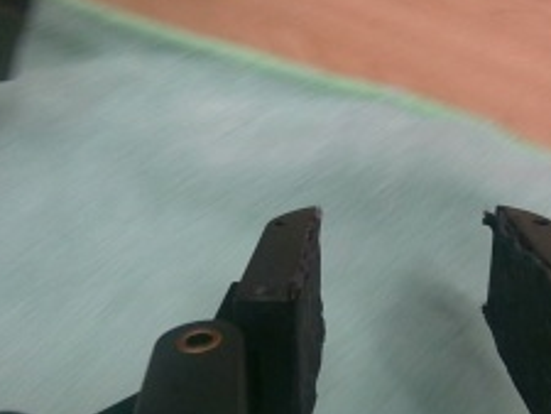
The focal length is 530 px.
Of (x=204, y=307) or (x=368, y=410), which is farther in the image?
(x=204, y=307)

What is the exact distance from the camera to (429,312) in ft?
0.440

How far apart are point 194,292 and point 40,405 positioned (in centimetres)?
4.6

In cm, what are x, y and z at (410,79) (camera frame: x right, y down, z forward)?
(4.8, -4.6, 18.6)

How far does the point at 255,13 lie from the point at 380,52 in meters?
0.060

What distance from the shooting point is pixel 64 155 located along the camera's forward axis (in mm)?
198

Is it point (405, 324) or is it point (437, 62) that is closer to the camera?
point (405, 324)

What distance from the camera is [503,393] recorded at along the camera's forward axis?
0.118m

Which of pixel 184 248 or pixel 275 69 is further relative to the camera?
pixel 275 69

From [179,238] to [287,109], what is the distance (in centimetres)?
6.0

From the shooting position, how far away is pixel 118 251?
16.8 cm

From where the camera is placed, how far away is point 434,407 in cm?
12.0

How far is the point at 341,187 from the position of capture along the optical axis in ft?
0.539

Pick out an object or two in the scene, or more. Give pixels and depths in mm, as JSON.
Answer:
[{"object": "cloth", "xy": [89, 221], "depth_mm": 177}]

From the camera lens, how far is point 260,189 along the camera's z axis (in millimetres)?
171

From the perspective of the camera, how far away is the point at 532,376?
0.071 meters

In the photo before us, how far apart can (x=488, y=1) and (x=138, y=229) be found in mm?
158

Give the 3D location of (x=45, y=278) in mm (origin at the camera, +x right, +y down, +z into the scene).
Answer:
(-66, 21, 168)
